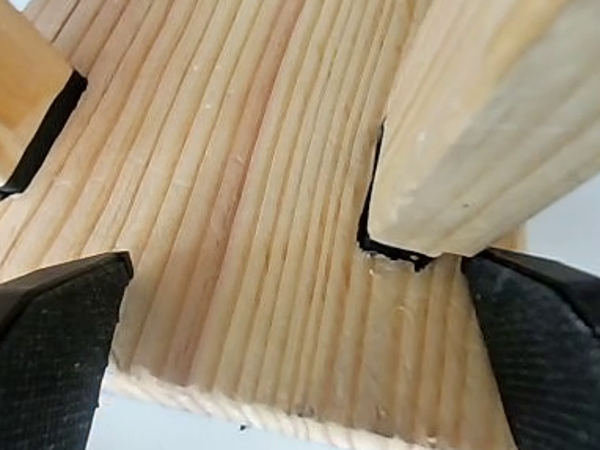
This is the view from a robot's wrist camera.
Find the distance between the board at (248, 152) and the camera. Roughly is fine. 12 cm
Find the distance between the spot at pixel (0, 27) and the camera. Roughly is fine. 10 cm
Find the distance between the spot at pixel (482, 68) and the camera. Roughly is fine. 6 cm
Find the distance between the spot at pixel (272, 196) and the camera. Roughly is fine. 11 cm
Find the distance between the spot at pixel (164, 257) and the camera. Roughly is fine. 11 cm
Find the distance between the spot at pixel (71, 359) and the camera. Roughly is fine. 7 cm
